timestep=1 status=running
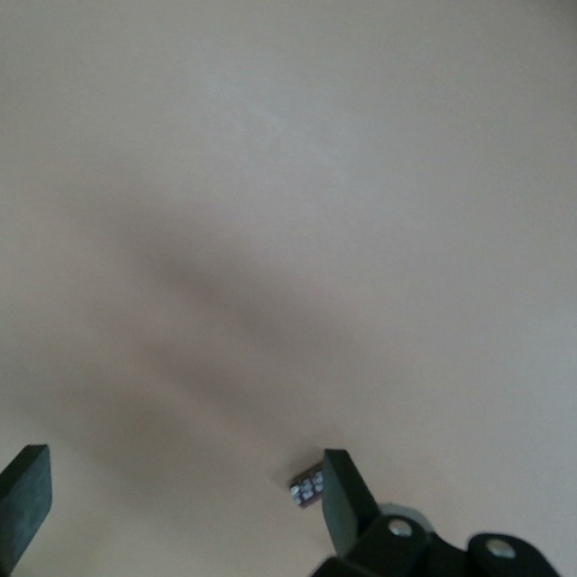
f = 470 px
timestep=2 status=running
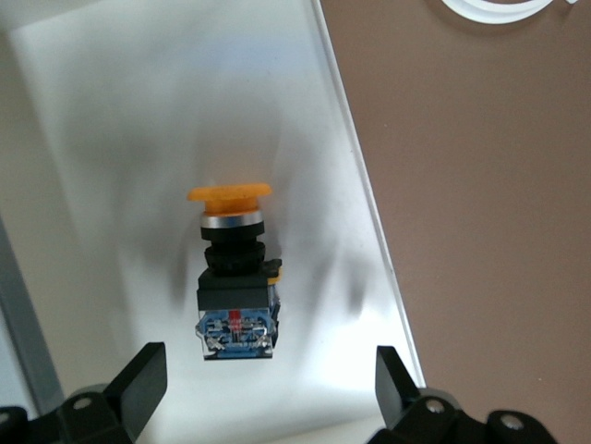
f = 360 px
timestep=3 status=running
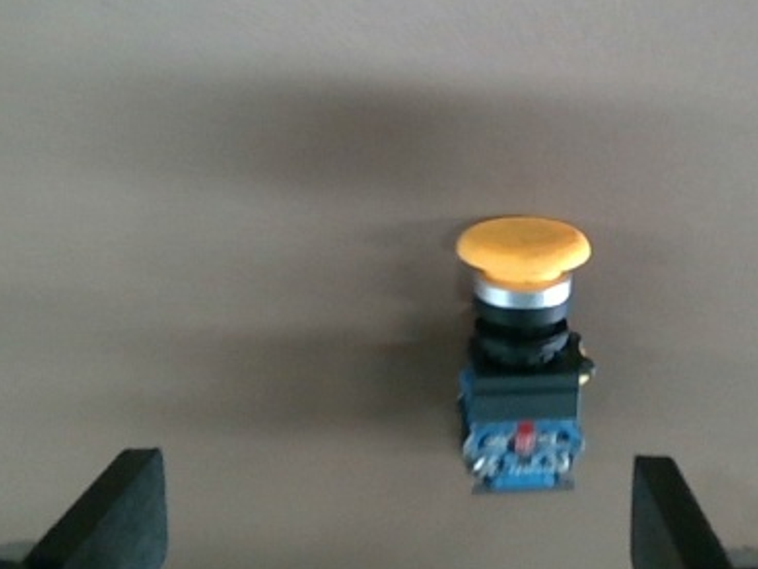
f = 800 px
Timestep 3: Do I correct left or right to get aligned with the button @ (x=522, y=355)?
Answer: Right
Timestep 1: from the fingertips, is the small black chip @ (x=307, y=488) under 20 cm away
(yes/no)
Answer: No
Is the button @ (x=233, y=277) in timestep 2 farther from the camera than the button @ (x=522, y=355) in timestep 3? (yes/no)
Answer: No
